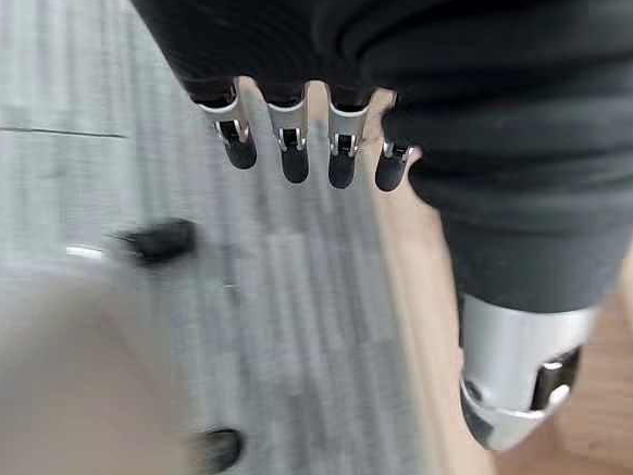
<question>Which is the more distant of point (52,157) and point (374,74)? Reply in plain English.</question>
<answer>Point (52,157), by depth.</answer>
<question>At what distance from the camera does point (536,95) appear? (Unit: centimeters) Reply in plain English.</question>
<answer>4.8 cm.</answer>
<question>What's the depth to point (222,429)? (Unit: centimeters) Reply in plain English.</question>
<answer>56.5 cm from the camera.</answer>
<question>Any idea how far point (536,95) is from point (241,286)? (Unit: centimeters) Reply in plain English.</question>
<answer>62.8 cm</answer>
<question>Estimate depth: point (51,82). (Unit: centimeters) Reply in plain English.</question>
<answer>I'd say 61.0 cm.</answer>
<question>Guess how far point (36,100) is from the lens. (Unit: centimeters) Reply in plain English.</question>
<answer>The camera is 59.2 cm from point (36,100).</answer>
<question>How far away from the viewer does point (241,286) sit? (Unit: centimeters) Reply in plain English.</question>
<answer>I'd say 64.2 cm.</answer>
